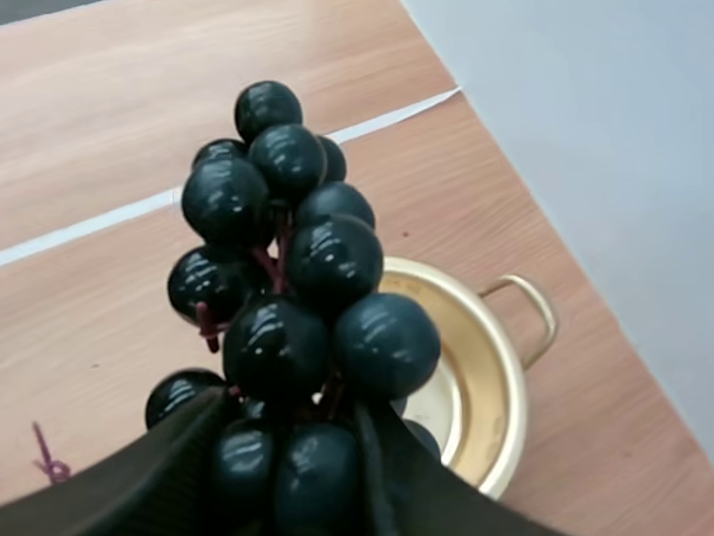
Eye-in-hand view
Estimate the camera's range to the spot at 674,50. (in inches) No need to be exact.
around 11 in
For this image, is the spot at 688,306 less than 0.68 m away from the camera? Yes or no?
yes
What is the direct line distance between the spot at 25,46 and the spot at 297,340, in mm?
around 506 mm
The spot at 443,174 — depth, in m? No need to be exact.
around 0.46 m
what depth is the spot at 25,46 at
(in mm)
around 470 mm
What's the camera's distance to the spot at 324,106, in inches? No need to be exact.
around 19 in
